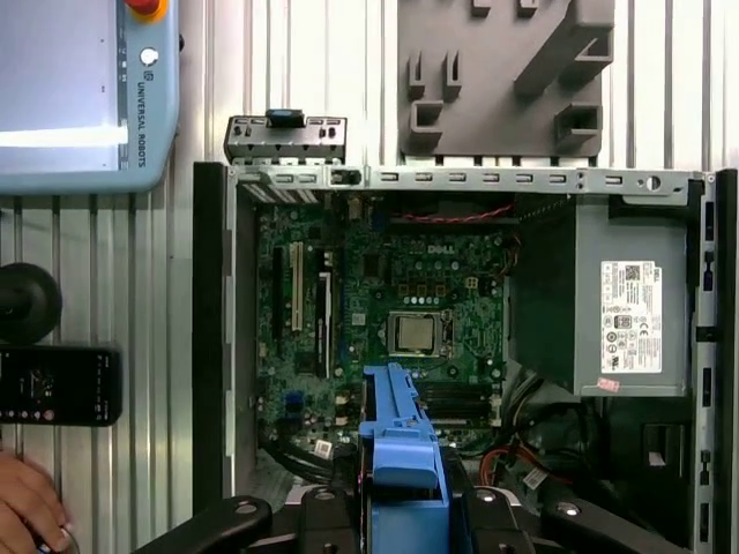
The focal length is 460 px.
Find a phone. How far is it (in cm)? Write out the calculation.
Pixel: (52, 386)
Opposite edges: (61, 346), (61, 425)
Size in pixels = 425 - 346 = 79 px
Real size ≈ 8.0 cm
Depth = focal length · real size / size in pixels = 460 · 8.0 / 79 = 46.6 cm
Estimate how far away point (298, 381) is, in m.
0.451
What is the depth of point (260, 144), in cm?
33.3
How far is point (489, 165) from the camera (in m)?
0.468
